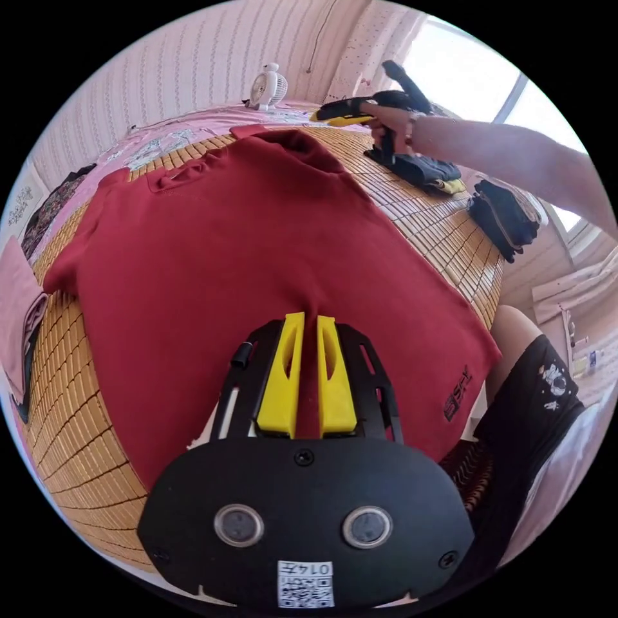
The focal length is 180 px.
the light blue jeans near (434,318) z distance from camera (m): no light blue jeans in this image
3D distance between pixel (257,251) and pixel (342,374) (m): 0.16
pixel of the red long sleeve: (257,226)
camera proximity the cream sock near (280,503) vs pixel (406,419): not in view
